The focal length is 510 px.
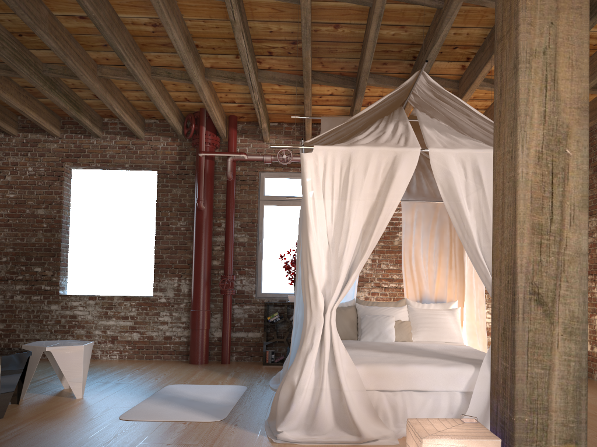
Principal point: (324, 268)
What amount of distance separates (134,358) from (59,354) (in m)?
2.55

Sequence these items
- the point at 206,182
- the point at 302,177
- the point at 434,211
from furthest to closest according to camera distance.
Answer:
the point at 206,182, the point at 434,211, the point at 302,177

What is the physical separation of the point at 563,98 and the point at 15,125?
24.3ft

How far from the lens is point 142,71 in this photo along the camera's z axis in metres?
5.36

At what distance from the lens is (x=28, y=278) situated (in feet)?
23.3

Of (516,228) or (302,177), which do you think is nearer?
(516,228)

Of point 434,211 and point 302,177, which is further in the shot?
point 434,211

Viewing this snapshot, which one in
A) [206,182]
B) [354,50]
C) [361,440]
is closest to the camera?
[361,440]

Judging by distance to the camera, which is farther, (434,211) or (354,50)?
(434,211)

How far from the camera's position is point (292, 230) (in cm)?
732

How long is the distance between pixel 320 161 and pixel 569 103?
6.41 feet

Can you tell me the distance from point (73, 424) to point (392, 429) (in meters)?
2.38

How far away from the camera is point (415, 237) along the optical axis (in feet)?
19.6

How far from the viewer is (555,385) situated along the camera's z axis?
2.00m

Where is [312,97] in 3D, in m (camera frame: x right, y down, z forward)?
(-0.15, -2.12, 6.39)

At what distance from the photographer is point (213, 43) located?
514cm

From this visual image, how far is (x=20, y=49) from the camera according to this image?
17.0ft

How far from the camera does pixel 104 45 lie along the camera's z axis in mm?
5207

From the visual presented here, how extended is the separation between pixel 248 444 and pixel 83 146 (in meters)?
5.53

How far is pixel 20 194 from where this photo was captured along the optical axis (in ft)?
23.5

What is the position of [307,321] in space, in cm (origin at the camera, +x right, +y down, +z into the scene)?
(-12, 39, 372)

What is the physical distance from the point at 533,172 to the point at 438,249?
13.2 feet

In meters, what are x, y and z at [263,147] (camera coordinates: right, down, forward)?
(-0.86, -1.70, 7.25)
